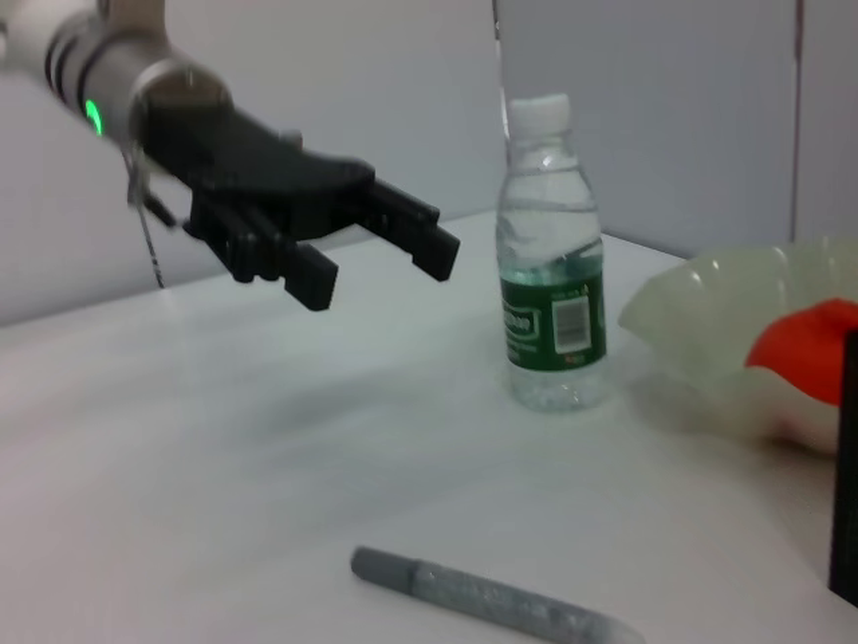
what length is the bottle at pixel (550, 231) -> 173 mm.
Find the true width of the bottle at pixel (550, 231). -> 56 mm.
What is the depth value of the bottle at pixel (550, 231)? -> 434 mm.
